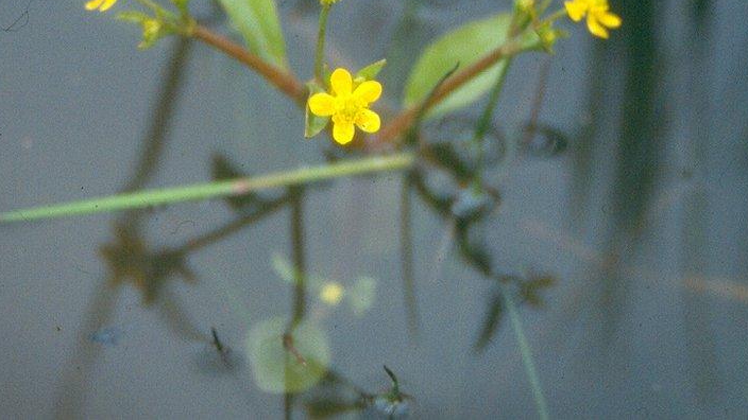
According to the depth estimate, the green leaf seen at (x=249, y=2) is 19.8 cm from the camera.
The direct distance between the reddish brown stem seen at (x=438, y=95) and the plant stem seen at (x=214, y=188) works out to 3.2 cm.
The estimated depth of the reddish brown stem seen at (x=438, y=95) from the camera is 19.5 cm.
